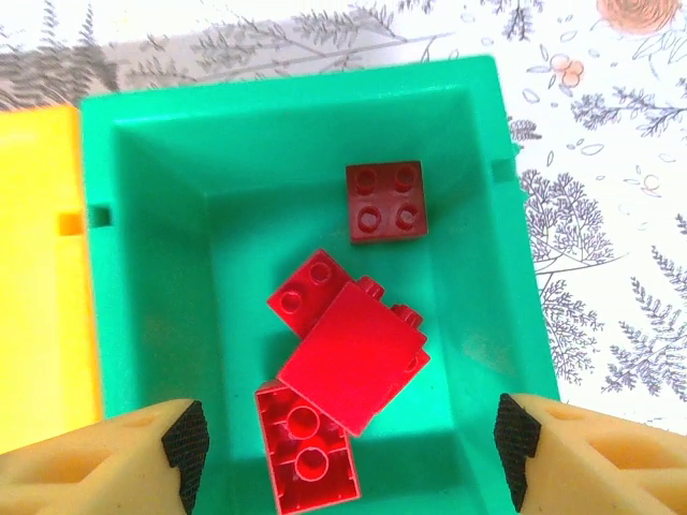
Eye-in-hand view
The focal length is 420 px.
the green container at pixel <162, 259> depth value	13.9 centimetres
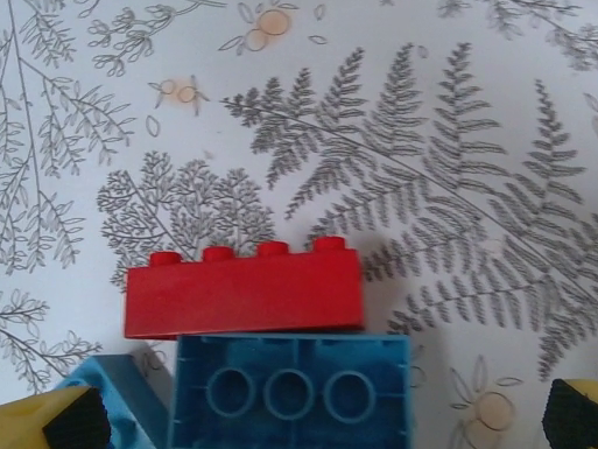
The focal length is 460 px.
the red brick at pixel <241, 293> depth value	12.3 centimetres
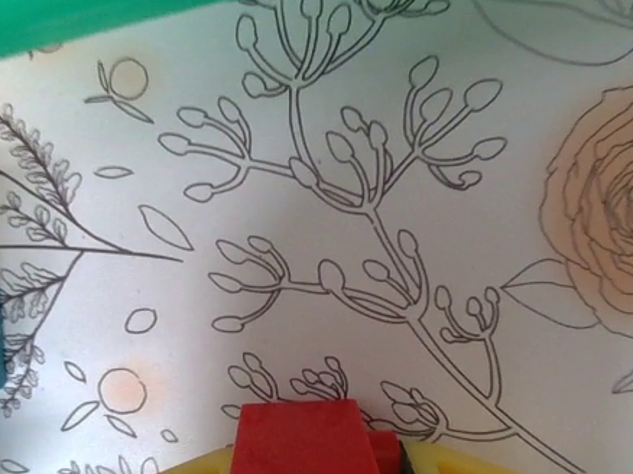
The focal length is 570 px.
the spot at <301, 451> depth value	7.7 centimetres
